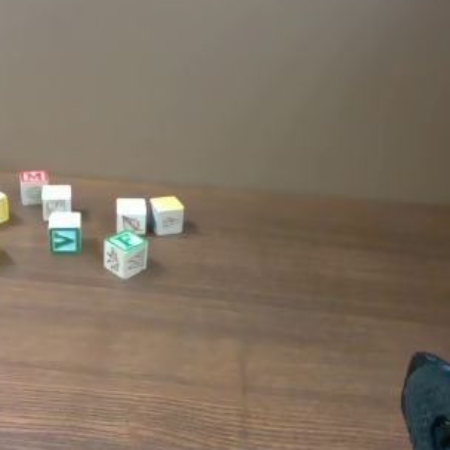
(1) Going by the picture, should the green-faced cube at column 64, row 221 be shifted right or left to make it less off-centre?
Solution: Right.
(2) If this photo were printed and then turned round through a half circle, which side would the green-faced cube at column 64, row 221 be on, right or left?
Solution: Right.
